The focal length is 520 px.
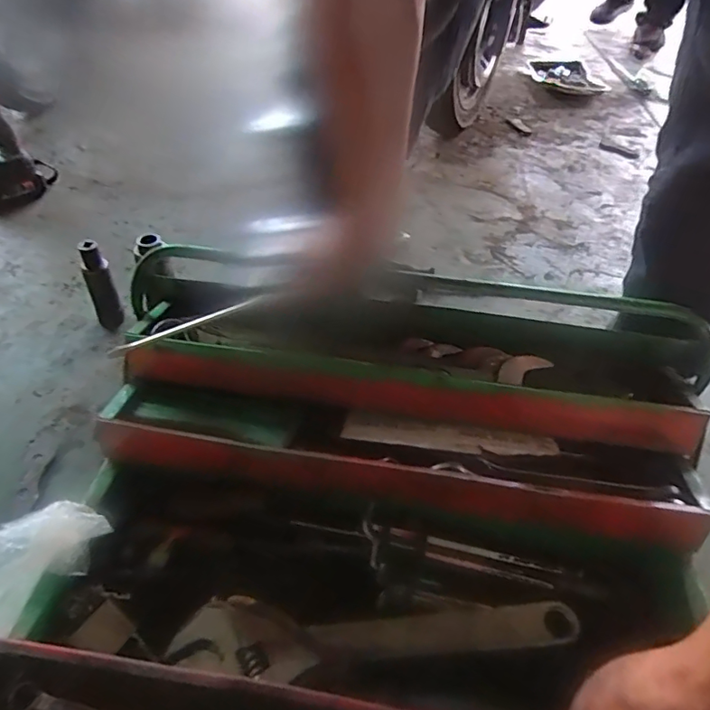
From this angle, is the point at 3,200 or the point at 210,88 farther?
the point at 210,88

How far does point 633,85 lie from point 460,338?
5.518 feet

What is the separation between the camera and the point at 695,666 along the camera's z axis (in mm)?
250

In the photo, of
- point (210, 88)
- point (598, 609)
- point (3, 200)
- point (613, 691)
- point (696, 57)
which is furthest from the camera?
point (210, 88)

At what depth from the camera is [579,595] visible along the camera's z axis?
0.525 m

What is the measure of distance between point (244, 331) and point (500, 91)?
5.131 feet

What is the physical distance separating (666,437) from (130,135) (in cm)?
138.1

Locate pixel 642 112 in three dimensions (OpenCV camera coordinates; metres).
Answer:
(0.868, -0.735, 1.578)

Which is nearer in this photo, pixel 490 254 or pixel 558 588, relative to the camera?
pixel 558 588

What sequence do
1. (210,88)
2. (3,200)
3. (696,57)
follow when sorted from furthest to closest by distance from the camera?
1. (210,88)
2. (3,200)
3. (696,57)

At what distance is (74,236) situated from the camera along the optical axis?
964 millimetres

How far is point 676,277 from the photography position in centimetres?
49.0

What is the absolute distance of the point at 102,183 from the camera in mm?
1128

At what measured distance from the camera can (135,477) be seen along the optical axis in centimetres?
49.7

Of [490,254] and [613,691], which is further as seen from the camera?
[490,254]

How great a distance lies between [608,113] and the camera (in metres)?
1.541

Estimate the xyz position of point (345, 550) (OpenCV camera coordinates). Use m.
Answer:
(-0.010, 0.198, 0.538)

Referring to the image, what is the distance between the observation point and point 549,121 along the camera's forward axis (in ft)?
4.889

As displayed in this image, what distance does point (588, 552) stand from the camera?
526mm

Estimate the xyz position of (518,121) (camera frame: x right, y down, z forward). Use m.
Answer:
(0.468, -0.670, 1.482)

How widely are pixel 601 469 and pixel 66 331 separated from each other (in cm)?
73.2

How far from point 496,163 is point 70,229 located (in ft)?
3.193

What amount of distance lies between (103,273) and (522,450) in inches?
24.00
